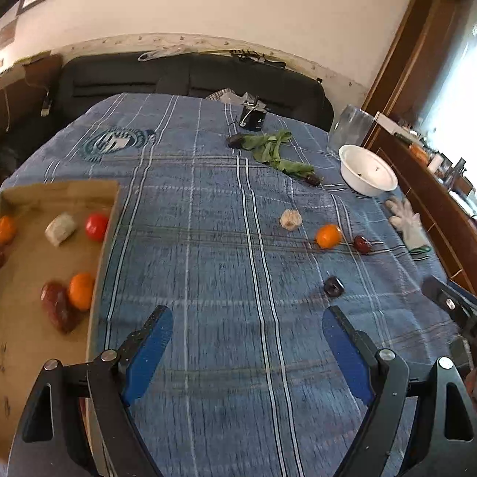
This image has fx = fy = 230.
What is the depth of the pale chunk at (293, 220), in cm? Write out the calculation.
Physical span ≈ 3.1 cm
Edges: (279, 220), (302, 220)
Apparent span = 302 - 279 = 23 px
Depth = focal length · physical span / apparent span = 230 · 3.1 / 23 = 31.0 cm
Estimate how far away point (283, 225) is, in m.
0.296
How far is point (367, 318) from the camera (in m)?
0.240
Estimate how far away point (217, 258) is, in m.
0.239
